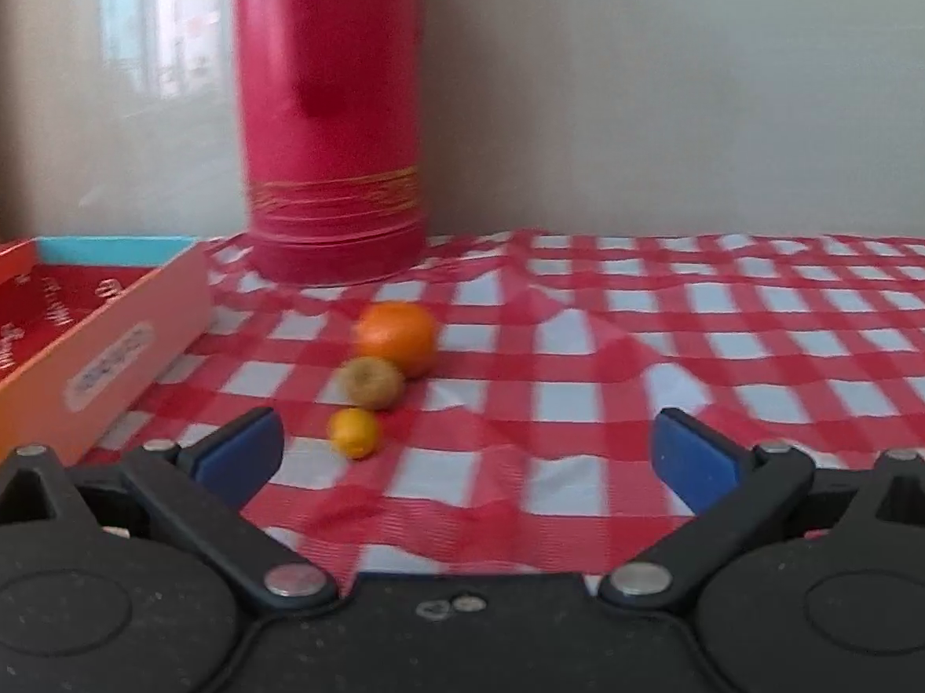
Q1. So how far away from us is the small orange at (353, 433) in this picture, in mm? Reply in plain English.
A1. Around 223 millimeters.

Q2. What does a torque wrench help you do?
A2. It helps you tighten a bolt or nut to a set torque.

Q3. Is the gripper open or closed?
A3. It's open

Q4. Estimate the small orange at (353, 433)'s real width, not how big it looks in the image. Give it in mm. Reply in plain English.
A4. 22 millimeters wide.

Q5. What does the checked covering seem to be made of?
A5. Woven fabric

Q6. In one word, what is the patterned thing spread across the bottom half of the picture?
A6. Tablecloth

